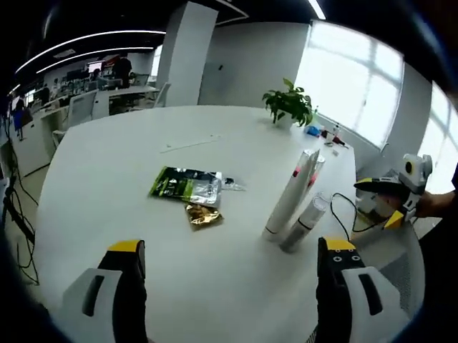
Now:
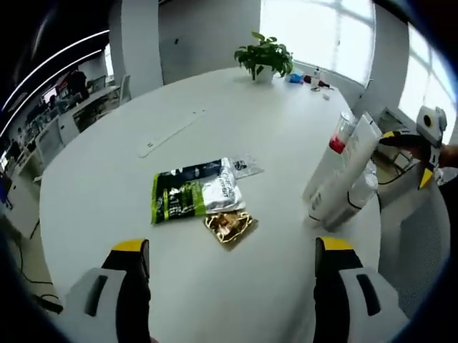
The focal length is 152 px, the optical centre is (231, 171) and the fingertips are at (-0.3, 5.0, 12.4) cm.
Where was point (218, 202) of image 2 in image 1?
[201, 198]
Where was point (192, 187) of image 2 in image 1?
[188, 183]
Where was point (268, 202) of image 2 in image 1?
[239, 211]
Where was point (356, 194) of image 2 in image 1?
[306, 214]
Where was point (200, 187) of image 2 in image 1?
[193, 185]
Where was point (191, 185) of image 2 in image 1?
[187, 181]
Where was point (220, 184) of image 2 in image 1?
[208, 188]
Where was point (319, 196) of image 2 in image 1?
[274, 212]
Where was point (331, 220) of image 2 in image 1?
[285, 236]
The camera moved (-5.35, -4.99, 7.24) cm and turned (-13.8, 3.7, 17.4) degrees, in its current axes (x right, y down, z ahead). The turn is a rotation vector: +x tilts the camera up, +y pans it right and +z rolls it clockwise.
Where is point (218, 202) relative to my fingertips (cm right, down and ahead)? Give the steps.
Match in image 1: (201, 198)
Lens distortion: small
Corrected for the turn = (201, 198) rotated by (13.8, -3.7, -17.4) degrees = (195, 171)
Disparity in y = 171 - 202 = -31 px
Pixels from centre = 171 - 171 = 0 px
Depth = (focal length * move down - pixels from centre * move ahead) / disparity = (152 * (-4.99) - 0 * 7.24) / (-31) = (-758.48 - 0) / (-31) = -758.48 / (-31) = 24.5 cm
Right of the camera: about -2.2 cm
Down from the camera: about 5.2 cm
From the fingertips = (right, down, depth) - fingertips = (-2.2, 5.2, 24.5) - (-0.3, 5.0, 12.4) = (-1.9, 0.2, 12.1) cm
Between the fingers? no
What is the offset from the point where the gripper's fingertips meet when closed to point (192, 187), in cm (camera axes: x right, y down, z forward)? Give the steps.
Match in image 1: (188, 183)
Lens distortion: small
Corrected for the turn = (188, 183) rotated by (13.8, -3.7, -17.4) degrees = (177, 161)
Disparity in y = 161 - 187 = -26 px
Pixels from centre = 161 - 171 = -10 px
Depth = (focal length * move down - pixels from centre * move ahead) / disparity = (152 * (-4.99) - (-10) * 7.24) / (-26) = (-758.48 - (-72.4)) / (-26) = -686.08 / (-26) = 26.4 cm
Right of the camera: about -7.0 cm
Down from the camera: about 3.0 cm
From the fingertips = (right, down, depth) - fingertips = (-7.0, 3.0, 26.4) - (-0.3, 5.0, 12.4) = (-6.7, -2.0, 14.0) cm
Between the fingers? no
